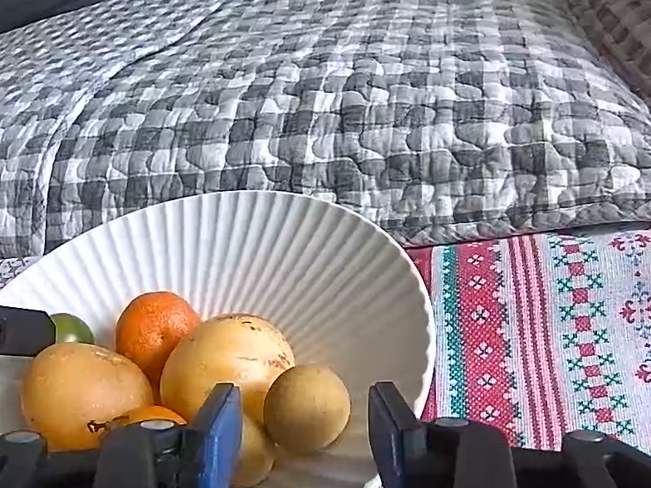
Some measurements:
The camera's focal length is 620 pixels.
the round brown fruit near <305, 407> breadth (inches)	1.1
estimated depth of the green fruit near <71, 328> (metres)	0.228
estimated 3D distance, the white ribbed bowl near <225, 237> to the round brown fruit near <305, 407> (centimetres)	11.8
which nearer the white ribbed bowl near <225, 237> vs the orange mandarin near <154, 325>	orange mandarin
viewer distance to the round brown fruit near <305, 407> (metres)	0.183
